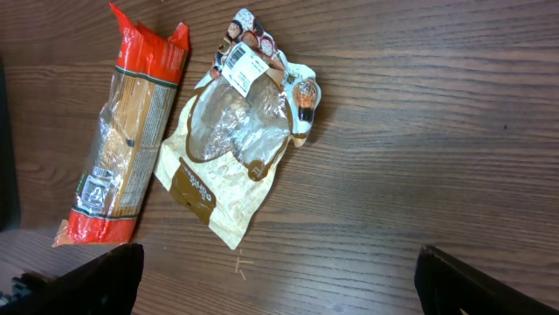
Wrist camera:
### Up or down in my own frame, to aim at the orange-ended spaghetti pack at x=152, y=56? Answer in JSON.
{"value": "up"}

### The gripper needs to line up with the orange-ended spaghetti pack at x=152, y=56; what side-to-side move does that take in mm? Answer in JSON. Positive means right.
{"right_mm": -134}

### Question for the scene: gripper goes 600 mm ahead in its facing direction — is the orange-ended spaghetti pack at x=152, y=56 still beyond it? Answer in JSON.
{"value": false}

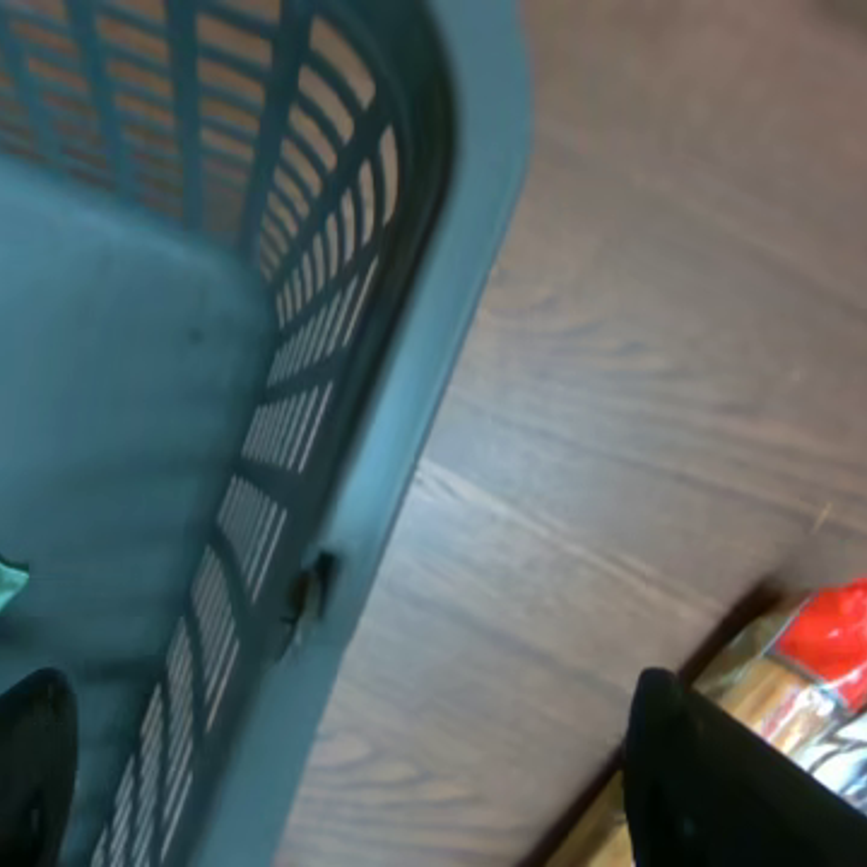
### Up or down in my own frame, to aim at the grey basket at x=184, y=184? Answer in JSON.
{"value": "up"}

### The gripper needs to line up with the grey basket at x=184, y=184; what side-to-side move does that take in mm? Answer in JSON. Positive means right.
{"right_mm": -70}

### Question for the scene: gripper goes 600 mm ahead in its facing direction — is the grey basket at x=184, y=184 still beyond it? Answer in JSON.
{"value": false}

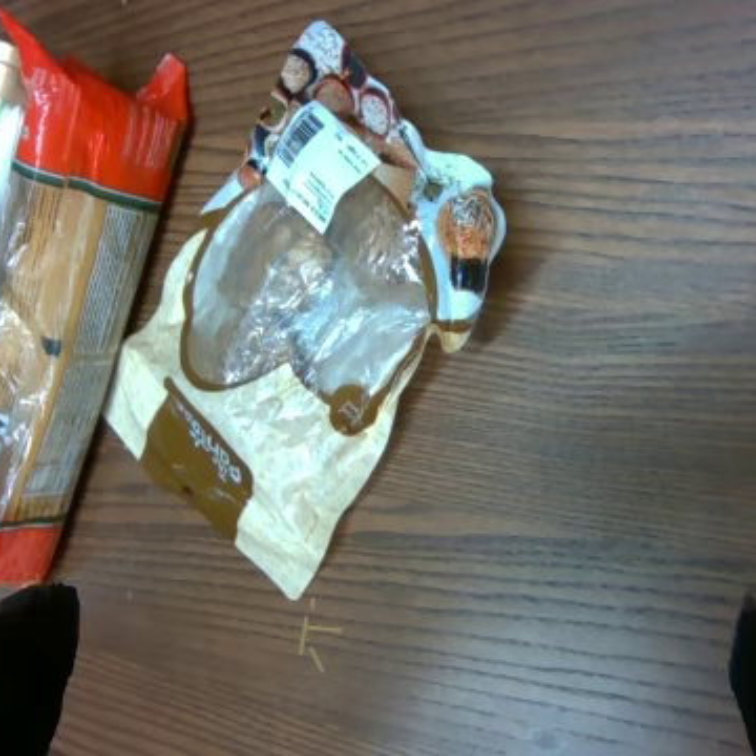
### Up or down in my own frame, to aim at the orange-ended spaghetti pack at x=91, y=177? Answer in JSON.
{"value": "up"}

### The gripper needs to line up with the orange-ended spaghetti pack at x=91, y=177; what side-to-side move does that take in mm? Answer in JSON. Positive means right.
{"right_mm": -140}

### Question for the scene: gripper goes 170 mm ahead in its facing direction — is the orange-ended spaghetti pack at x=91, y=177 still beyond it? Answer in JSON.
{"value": true}

